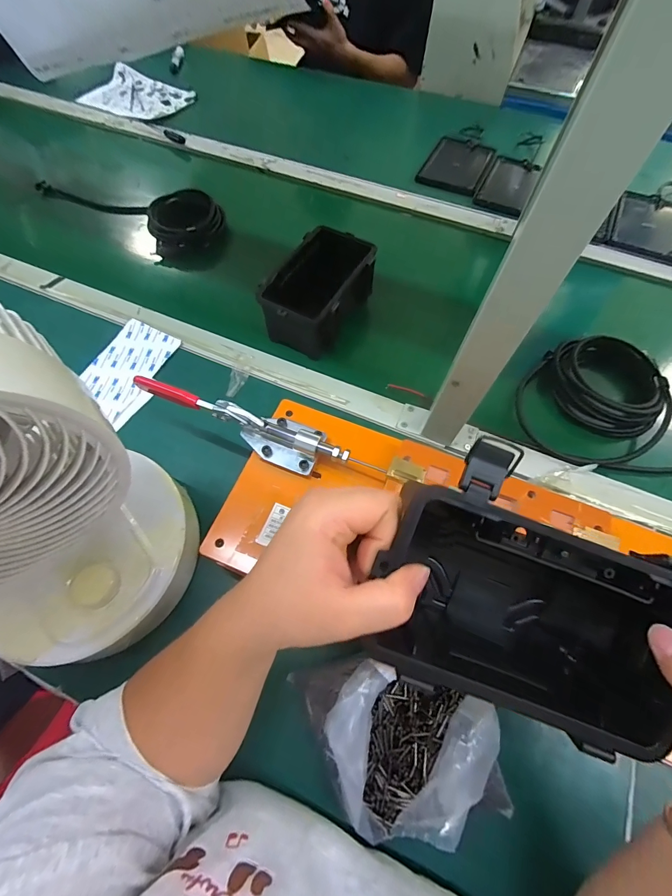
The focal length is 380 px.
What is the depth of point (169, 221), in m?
0.677
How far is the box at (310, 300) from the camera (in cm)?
54.4
